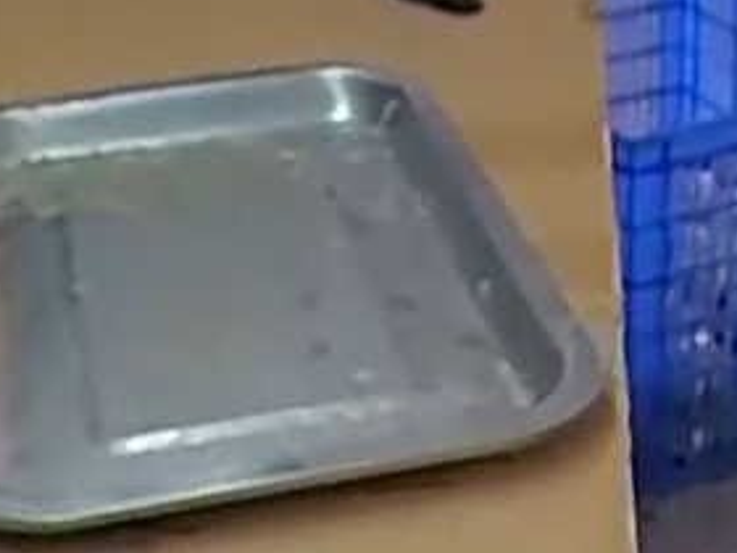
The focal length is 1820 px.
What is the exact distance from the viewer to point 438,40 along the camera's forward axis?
966mm

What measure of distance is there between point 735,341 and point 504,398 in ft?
4.76

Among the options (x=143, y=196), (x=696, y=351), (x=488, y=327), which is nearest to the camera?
(x=488, y=327)

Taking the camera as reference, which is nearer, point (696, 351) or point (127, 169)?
point (127, 169)

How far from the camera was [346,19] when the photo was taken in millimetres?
1004

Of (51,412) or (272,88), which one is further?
(272,88)

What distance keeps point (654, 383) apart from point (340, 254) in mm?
1286

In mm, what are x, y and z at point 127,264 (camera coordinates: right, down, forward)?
(-91, -5, 698)

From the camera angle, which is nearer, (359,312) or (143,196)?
(359,312)

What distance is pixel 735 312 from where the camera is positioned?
2.01 m

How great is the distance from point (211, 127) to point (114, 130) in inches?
1.69

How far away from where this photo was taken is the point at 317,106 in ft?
2.71

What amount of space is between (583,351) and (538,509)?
0.192 ft

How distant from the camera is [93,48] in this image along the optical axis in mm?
1074

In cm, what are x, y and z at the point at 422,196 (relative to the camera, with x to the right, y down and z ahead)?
(2.2, -3.3, 74.0)

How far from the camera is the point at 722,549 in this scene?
190.5 centimetres

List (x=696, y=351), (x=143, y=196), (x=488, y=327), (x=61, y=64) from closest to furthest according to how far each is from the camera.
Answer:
(x=488, y=327) → (x=143, y=196) → (x=61, y=64) → (x=696, y=351)

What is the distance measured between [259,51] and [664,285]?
0.92 m

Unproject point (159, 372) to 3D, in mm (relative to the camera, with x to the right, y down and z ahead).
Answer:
(-71, 33, 628)

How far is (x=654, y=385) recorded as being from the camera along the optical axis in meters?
1.93

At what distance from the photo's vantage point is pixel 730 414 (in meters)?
2.01

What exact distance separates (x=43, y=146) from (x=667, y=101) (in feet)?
6.59

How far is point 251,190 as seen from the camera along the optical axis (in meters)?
0.75
